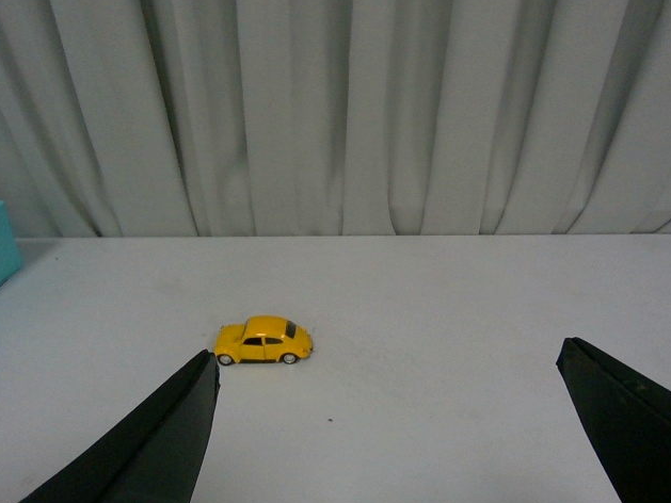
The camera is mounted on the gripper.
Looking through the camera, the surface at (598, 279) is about 22 in away.
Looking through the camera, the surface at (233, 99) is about 22 in away.
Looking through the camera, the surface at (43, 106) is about 22 in away.
